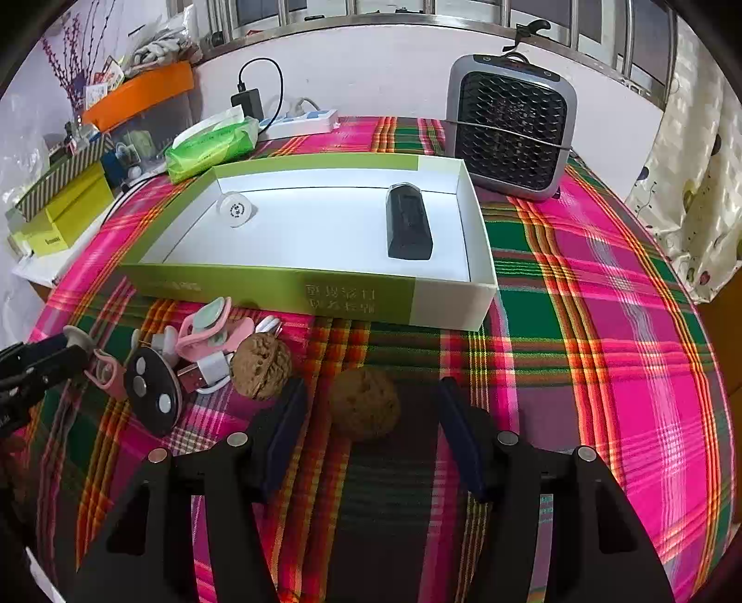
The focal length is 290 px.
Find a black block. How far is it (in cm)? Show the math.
Pixel: (408, 223)
Edge pixels: (386, 222), (428, 221)
Apparent size = √((428 − 386)² + (222 − 221)²) = 42 px
Real size ≈ 2.6 cm
Depth = focal length × real size ÷ apparent size = 290 × 2.6 ÷ 42 = 18.0 cm
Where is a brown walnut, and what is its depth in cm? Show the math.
Pixel: (364, 404)
Edge pixels: (329, 410), (398, 396)
Apparent size = √((398 − 329)² + (410 − 396)²) = 70 px
Real size ≈ 2.7 cm
Depth = focal length × real size ÷ apparent size = 290 × 2.7 ÷ 70 = 11.2 cm
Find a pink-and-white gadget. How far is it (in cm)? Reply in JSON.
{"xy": [204, 330], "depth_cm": 11.9}
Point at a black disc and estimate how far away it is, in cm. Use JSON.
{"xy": [151, 385], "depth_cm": 10.8}
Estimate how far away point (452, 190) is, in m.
0.224
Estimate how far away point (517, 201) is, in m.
0.229
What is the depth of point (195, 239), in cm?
20.8
